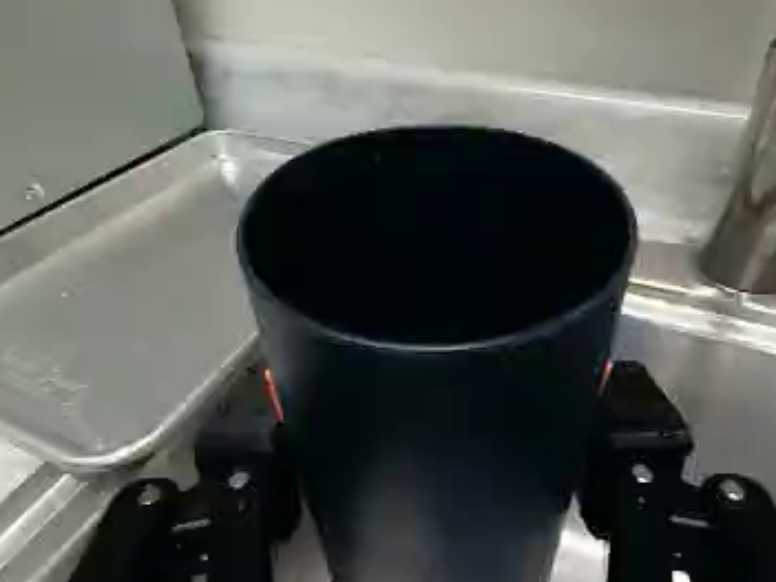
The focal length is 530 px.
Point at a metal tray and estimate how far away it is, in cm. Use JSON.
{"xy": [78, 335], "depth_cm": 32.9}
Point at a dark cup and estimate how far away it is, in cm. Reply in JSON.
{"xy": [438, 268], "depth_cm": 16.3}
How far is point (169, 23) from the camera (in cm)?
45.9
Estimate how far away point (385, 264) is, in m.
0.159
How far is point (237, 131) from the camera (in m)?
0.516
